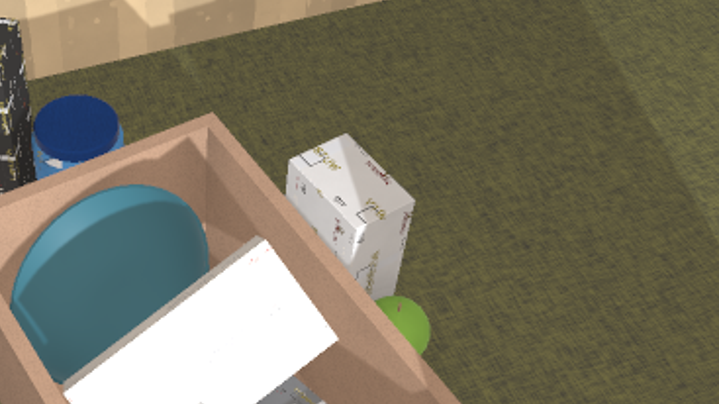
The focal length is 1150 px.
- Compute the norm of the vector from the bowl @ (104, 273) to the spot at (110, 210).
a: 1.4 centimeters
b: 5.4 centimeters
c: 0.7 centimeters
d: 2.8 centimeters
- b
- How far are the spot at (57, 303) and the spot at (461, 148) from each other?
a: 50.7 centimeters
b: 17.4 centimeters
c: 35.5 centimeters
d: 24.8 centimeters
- a
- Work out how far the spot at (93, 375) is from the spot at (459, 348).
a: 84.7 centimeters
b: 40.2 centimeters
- b
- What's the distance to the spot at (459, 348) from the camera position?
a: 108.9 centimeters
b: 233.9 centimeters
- a
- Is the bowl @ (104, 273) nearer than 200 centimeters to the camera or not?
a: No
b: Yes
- b
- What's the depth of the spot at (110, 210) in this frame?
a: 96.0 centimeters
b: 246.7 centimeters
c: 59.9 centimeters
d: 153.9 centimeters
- a
